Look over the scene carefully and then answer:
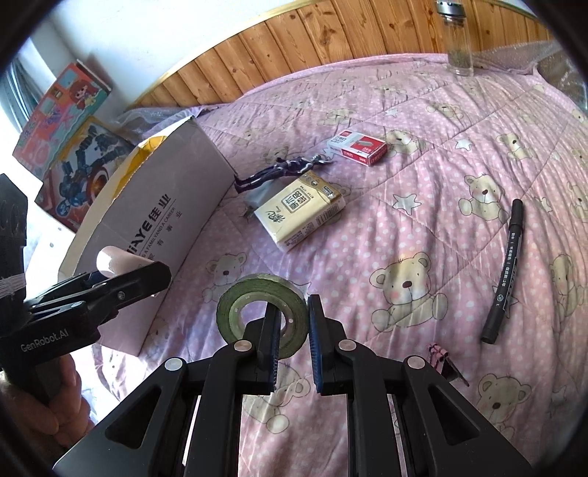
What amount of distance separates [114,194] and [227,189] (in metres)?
0.252

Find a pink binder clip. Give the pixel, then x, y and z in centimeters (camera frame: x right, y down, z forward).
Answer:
[441, 360], at (8.6, 6.7, 9.5)

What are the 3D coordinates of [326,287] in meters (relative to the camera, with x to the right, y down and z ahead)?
(0.029, 0.036, 0.180)

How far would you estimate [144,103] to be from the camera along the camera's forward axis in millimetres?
661

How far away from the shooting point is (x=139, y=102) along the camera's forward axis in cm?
65.6

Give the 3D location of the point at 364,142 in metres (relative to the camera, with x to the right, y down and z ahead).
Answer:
(0.084, -0.116, 0.234)

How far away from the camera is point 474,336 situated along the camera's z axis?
0.109 m

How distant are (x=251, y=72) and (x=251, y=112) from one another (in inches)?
7.87

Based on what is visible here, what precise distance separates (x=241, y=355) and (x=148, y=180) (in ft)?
0.736

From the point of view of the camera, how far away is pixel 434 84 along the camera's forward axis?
28.0 cm

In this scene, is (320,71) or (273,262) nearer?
(273,262)

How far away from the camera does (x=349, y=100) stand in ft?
1.097

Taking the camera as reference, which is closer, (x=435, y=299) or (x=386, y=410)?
(x=386, y=410)

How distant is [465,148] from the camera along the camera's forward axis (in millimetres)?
188

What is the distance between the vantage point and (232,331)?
10.9 cm

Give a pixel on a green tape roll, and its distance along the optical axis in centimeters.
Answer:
(239, 305), 10.8 centimeters

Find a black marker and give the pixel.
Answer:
[504, 272]

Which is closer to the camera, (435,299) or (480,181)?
(435,299)

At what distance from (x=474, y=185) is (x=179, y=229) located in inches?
13.24

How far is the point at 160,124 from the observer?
2.130 ft
